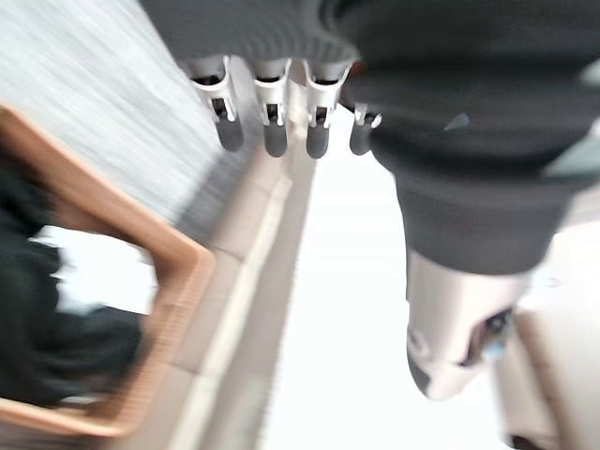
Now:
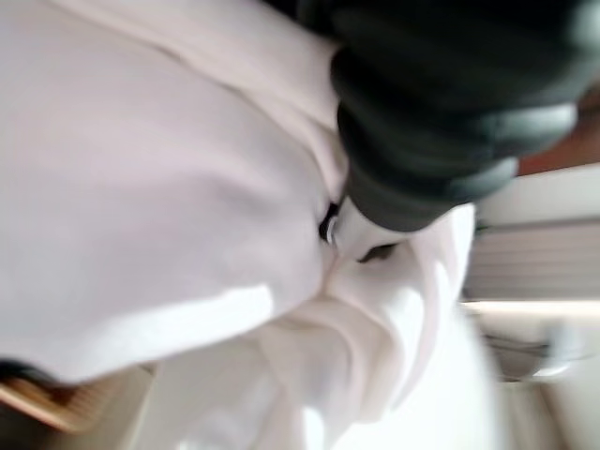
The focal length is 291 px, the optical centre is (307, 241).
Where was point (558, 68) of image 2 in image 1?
on the gripper
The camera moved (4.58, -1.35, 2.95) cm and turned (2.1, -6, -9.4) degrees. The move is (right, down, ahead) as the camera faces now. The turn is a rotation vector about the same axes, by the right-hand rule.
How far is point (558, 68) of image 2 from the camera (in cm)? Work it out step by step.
In image 1: it moves with the camera, so can't triangulate
Depth by eye ≈ 5.5 cm
